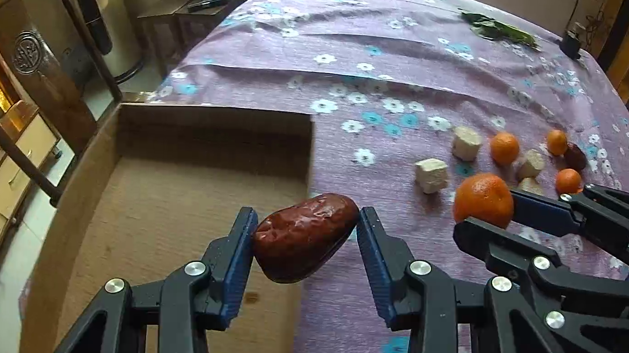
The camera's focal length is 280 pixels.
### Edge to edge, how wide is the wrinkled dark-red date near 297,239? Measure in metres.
0.026 m

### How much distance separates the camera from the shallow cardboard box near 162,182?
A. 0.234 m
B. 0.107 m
A

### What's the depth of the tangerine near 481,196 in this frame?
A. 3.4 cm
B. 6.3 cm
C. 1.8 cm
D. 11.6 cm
D

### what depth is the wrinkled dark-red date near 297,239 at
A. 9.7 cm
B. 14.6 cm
A

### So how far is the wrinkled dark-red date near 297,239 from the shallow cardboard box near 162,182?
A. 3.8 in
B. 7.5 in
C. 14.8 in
B

